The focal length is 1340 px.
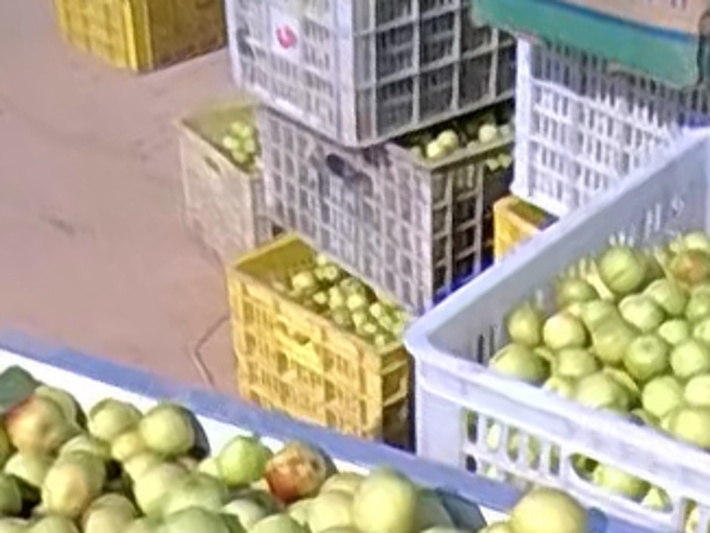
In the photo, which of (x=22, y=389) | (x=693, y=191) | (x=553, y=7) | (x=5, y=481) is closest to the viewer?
(x=5, y=481)

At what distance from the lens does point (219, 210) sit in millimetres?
2432

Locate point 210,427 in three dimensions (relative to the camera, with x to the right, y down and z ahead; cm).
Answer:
(-8.8, 9.8, 82.7)

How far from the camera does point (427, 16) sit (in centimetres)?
170.6

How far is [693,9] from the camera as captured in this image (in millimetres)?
1250

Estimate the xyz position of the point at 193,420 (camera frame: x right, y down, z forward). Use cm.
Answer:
(-9.7, 9.3, 81.5)

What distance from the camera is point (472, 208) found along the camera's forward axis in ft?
5.89

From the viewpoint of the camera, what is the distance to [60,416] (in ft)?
2.75

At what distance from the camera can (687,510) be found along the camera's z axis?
2.604 feet

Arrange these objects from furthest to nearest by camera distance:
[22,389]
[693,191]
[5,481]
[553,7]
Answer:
1. [553,7]
2. [693,191]
3. [22,389]
4. [5,481]

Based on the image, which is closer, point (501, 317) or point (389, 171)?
point (501, 317)

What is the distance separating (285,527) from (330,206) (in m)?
1.29

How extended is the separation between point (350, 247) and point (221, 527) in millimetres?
1328

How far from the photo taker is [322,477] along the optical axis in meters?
0.74

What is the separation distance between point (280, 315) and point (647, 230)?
3.000 feet

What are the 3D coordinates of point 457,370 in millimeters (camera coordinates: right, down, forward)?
(66, 67, 856)

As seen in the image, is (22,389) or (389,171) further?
(389,171)

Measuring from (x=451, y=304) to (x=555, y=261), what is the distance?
0.11 m

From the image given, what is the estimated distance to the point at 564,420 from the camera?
0.83 m

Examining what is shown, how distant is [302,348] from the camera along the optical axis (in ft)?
6.39

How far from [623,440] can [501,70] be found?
1.08m

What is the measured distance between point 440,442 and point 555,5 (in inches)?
25.28

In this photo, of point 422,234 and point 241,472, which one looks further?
point 422,234
